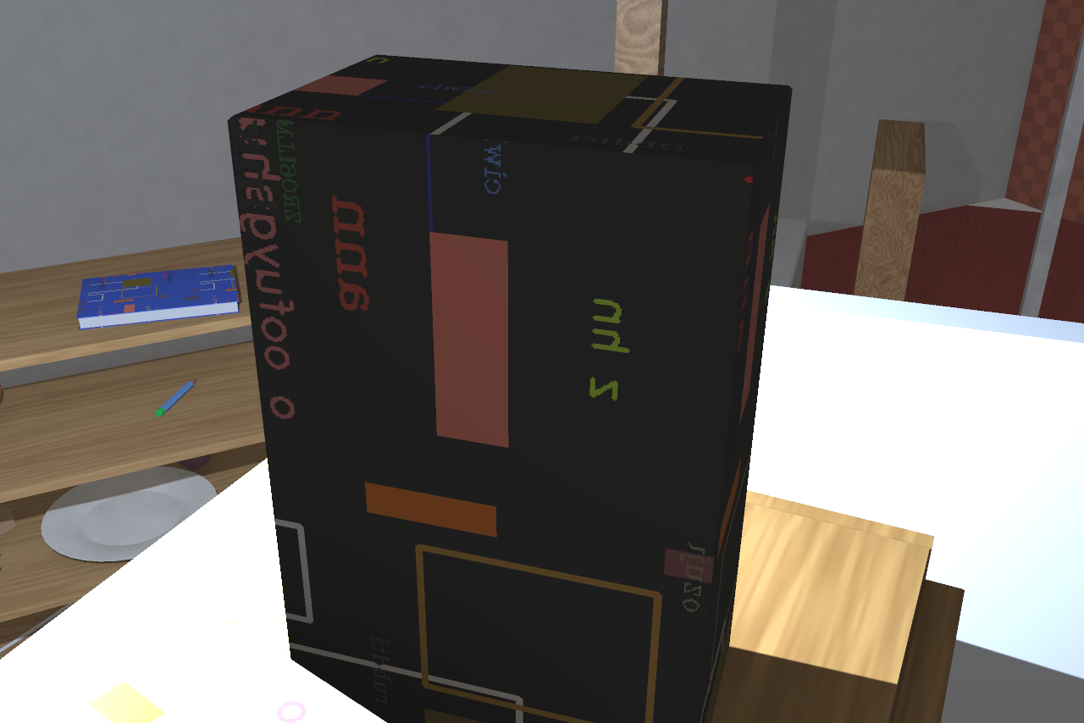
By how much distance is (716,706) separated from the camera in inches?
10.58

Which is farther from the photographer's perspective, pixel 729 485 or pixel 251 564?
pixel 251 564

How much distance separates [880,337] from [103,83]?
257.5 centimetres

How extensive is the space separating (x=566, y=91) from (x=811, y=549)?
0.572 feet

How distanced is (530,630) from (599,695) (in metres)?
0.02

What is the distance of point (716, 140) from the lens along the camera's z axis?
184 mm

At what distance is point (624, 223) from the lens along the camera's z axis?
0.18 metres

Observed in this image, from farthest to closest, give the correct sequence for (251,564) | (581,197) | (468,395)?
(251,564) > (468,395) > (581,197)

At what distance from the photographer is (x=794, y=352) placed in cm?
45.1

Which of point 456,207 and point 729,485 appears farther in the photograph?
point 729,485

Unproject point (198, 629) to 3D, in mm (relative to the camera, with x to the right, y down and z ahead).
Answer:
(-92, 72, 292)

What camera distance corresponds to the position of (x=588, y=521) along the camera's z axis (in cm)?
20.8

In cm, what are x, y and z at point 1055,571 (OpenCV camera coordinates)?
(21.6, 8.8, 45.8)

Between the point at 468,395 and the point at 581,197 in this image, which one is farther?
the point at 468,395

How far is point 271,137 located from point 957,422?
337 mm

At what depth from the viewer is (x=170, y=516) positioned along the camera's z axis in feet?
4.78

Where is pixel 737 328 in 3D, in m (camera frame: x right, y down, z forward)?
(0.033, -0.006, 0.182)

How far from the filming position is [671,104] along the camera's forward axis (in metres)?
0.21

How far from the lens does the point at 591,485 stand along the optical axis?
0.20m

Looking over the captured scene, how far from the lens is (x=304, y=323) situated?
20.9cm

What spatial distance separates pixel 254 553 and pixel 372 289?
0.15 m

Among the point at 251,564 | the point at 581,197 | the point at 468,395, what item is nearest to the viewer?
the point at 581,197

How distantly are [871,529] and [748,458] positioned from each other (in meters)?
0.10
